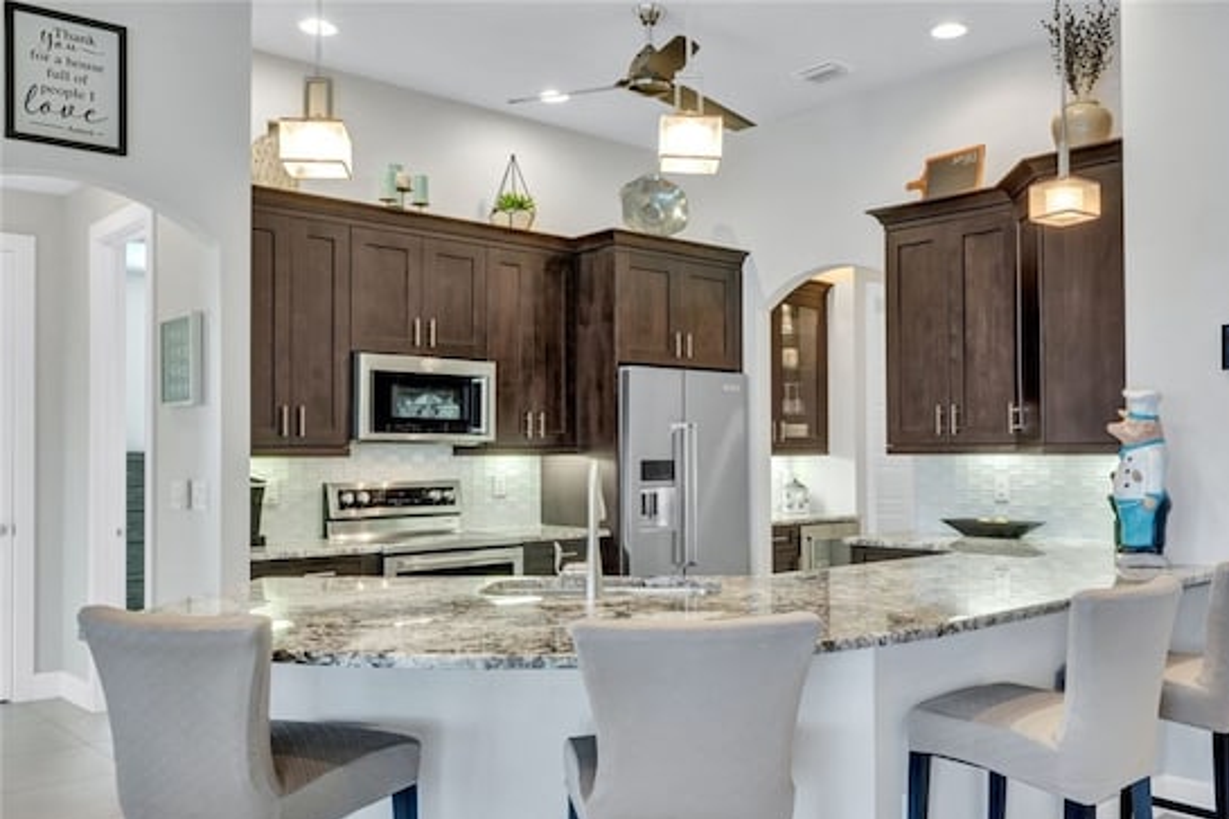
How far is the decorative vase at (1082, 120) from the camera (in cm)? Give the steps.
Endpoints: (1051, 124), (1113, 124)
Real size ≈ 25.1 cm
Apparent size = 1113 - 1051 = 62 px
Focal length ≈ 1020 px
Distance = focal length · real size / apparent size = 1020 · 25.1 / 62 = 412.9 cm
